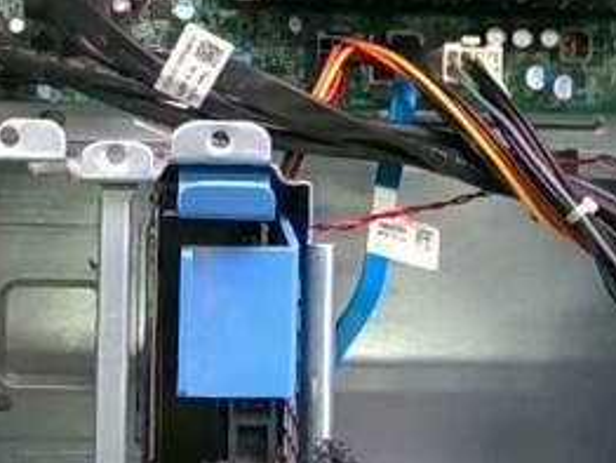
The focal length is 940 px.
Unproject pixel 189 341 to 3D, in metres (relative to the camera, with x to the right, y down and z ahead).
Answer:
(-0.020, 0.019, 0.159)

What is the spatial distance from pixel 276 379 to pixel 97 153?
0.049 meters

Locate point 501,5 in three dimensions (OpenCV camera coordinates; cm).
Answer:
(6.1, -7.2, 29.8)

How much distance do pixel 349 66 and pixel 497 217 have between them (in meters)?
0.090

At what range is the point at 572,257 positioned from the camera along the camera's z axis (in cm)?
33.9

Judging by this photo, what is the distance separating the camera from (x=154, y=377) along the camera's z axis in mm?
165

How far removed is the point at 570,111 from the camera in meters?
0.318

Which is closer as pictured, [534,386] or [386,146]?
[386,146]

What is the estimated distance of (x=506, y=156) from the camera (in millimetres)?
257

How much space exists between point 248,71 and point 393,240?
71 mm

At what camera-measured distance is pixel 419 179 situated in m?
0.274

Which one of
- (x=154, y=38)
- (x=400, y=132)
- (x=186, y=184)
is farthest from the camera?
(x=154, y=38)

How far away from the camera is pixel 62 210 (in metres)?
0.307

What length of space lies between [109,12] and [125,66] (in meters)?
0.062

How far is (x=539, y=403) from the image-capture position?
1.115 ft

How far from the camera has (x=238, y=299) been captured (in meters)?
0.160

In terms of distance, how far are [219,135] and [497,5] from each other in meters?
0.166

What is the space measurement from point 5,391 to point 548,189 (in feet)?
0.604

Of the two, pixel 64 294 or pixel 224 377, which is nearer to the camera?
pixel 224 377

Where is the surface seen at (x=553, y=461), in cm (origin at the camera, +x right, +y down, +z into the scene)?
(8.4, 7.9, 34.1)

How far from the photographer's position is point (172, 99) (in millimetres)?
235

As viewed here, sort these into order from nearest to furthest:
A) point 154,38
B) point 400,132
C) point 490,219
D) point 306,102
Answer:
point 306,102 < point 400,132 < point 154,38 < point 490,219

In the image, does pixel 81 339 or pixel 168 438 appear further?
pixel 81 339
